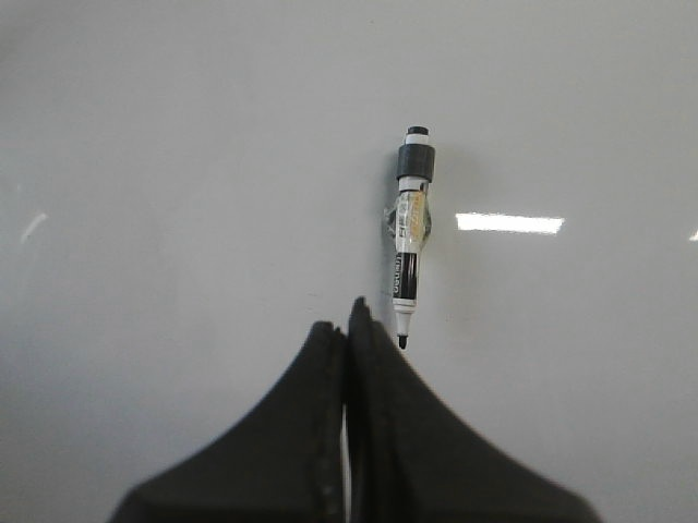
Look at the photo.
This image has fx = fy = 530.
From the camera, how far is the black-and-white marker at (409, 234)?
13.0 in

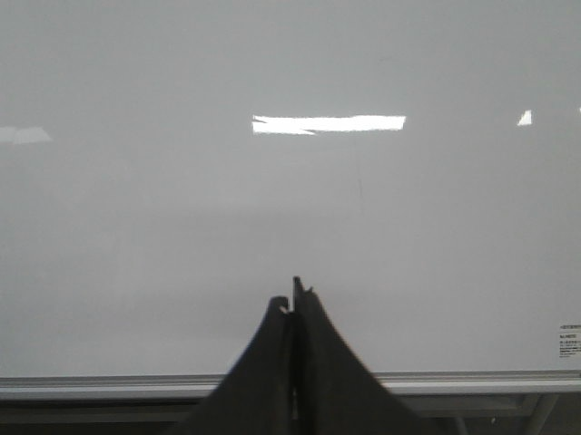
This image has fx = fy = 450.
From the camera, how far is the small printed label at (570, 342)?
14.2 in

